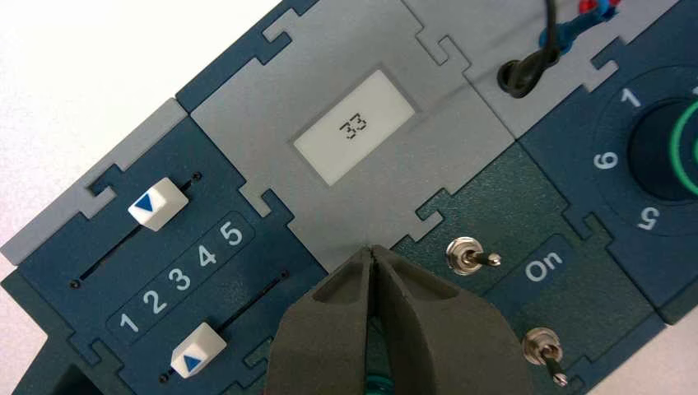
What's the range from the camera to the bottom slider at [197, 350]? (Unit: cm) 14.3 cm.
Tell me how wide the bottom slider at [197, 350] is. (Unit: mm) 14 mm.
